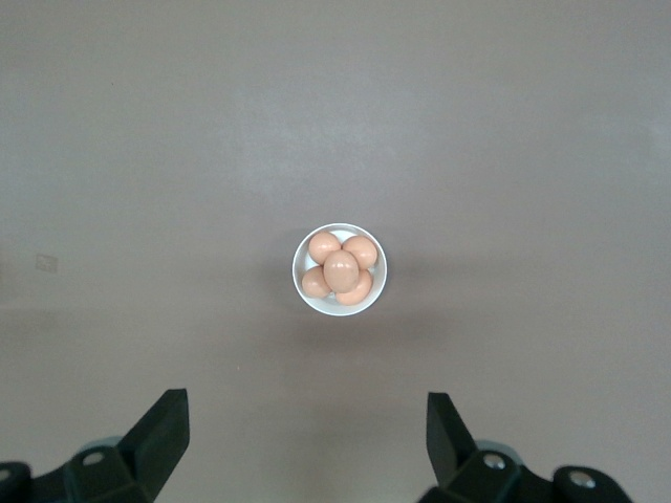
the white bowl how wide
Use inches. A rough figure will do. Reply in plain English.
It's about 5 inches across.
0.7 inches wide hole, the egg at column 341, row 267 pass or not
No.
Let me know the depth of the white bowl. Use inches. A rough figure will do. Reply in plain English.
I'd say 21 inches.
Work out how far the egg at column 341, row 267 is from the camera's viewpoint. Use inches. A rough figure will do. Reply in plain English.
Approximately 19 inches.
